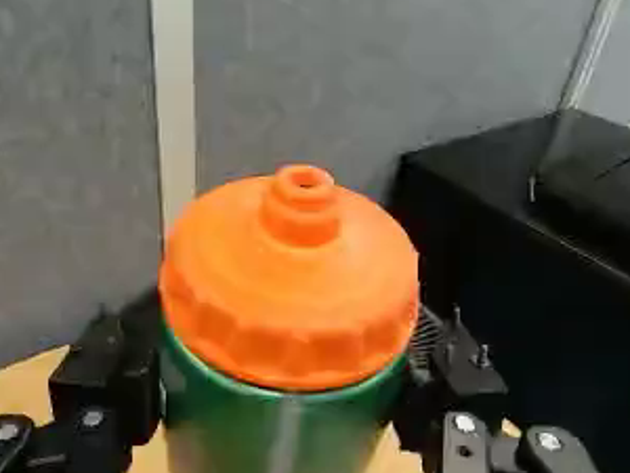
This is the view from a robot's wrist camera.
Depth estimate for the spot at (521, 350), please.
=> 67.2 cm
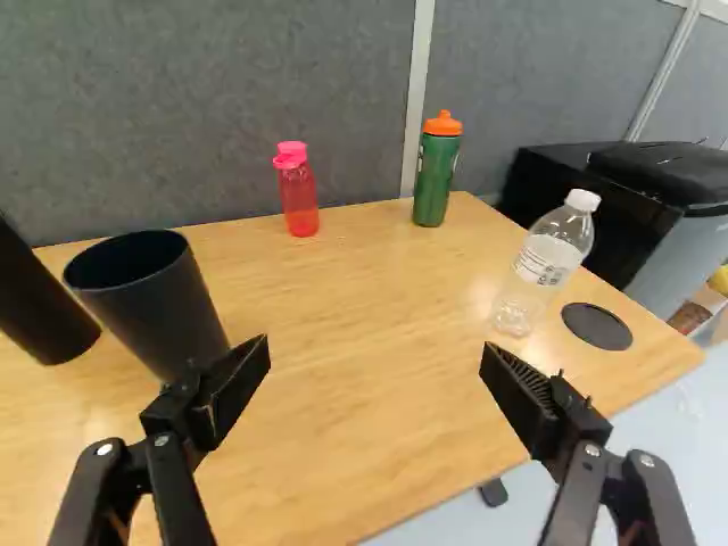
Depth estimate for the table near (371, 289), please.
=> 45.1 cm
